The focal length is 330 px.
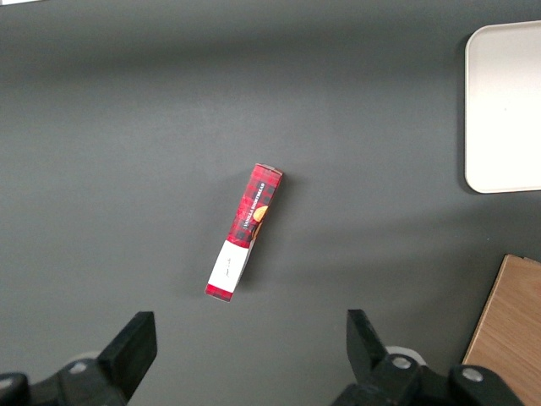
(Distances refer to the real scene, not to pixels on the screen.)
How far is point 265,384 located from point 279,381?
0.027 m

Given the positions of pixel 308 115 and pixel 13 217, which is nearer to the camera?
pixel 308 115

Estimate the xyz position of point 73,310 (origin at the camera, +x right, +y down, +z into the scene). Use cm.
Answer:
(-36.0, 18.7, 59.0)

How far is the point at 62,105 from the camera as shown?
21.37 inches

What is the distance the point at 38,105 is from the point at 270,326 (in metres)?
0.544

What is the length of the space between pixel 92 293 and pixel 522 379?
2.290 feet

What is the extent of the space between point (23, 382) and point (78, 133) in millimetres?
551

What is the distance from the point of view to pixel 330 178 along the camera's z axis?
54.1 centimetres

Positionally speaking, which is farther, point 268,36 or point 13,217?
point 13,217

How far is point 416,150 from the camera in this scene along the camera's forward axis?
53.1 centimetres

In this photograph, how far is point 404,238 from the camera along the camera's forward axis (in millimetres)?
550

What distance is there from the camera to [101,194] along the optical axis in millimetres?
560

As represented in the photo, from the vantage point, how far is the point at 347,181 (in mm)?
541

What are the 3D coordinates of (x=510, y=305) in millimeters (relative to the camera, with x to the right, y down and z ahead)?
(373, 155, 513)

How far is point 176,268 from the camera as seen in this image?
0.573m

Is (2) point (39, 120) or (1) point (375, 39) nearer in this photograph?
(1) point (375, 39)

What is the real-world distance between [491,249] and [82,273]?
0.708 metres

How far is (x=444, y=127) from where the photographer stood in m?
0.526

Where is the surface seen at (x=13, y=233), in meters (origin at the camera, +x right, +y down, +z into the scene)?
(-0.457, 0.045, 0.573)

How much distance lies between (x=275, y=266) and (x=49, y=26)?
53.9 centimetres

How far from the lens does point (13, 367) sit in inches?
24.87
